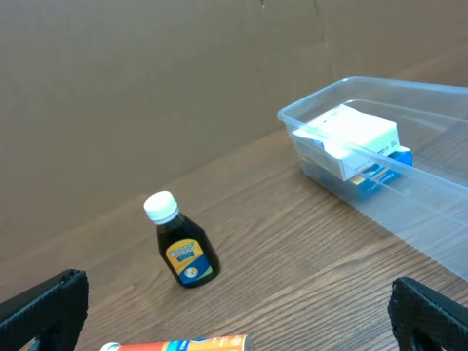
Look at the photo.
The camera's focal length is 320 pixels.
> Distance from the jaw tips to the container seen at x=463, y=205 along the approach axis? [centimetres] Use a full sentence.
Depth-wise, along the approach, the container seen at x=463, y=205 lies in front of the fingers by 10.7 centimetres.
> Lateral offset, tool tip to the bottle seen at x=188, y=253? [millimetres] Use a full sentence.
To line the gripper up with the bottle seen at x=188, y=253, it needs to move 51 millimetres to the left.
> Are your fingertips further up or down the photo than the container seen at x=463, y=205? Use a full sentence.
The fingertips are further down in the photo.
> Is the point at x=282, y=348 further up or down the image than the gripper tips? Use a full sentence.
In the image, the point at x=282, y=348 appears further down.
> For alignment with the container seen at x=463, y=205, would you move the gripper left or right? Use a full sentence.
Relative to the gripper, the container seen at x=463, y=205 is on the right.
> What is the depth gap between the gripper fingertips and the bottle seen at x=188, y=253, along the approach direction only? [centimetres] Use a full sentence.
The fingertips would draw level with the bottle seen at x=188, y=253 after a forward move of 18.7 centimetres.
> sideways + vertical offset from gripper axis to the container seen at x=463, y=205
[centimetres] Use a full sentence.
Move the gripper 14.9 centimetres to the right and 3.5 centimetres down.
